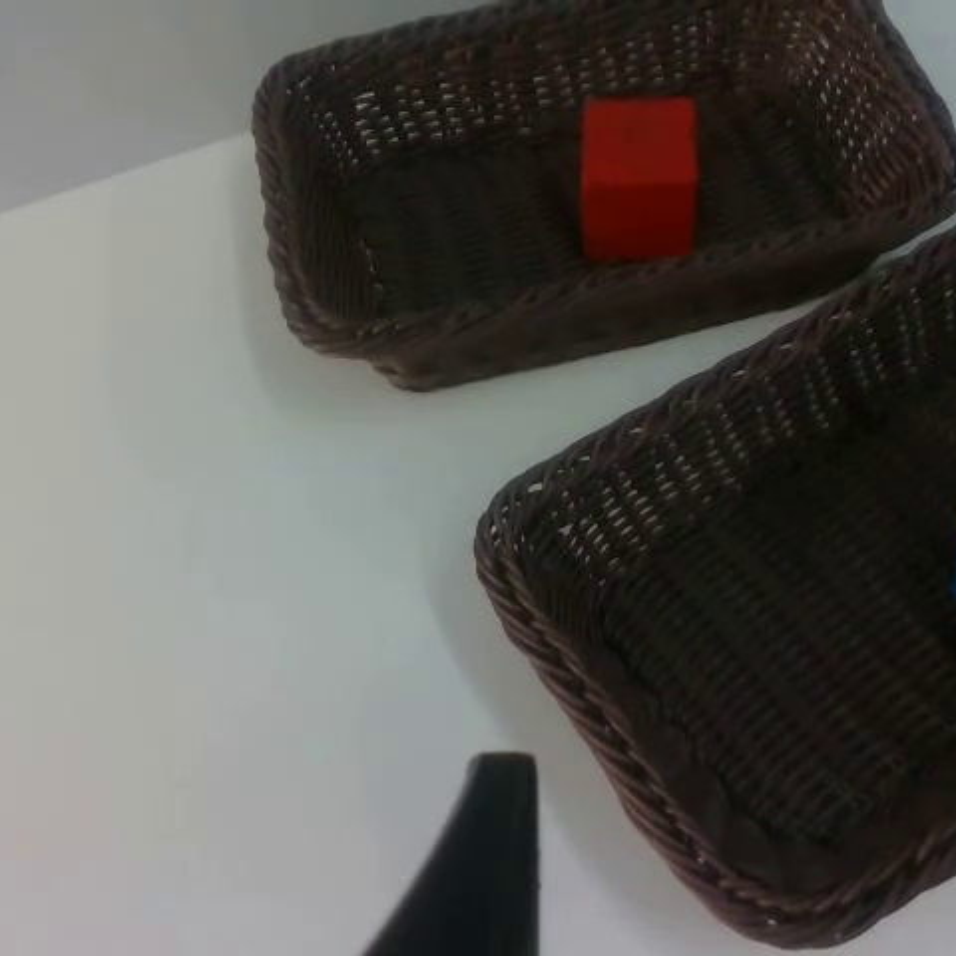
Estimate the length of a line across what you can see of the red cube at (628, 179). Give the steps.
Actual size ≈ 4.9 cm
Opposite edges: (582, 179), (698, 179)
Size in pixels = 698 − 582 = 116 px
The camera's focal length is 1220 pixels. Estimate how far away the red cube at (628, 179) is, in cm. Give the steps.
Depth = focal length × actual size / size in pixels = 1220 × 4.9 / 116 = 51.5 cm
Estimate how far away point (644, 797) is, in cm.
38.8
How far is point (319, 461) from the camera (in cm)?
54.9
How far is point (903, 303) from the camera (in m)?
0.489
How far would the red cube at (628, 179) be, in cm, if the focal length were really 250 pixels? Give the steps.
Depth = focal length × actual size / size in pixels = 250 × 4.9 / 116 = 10.6 cm
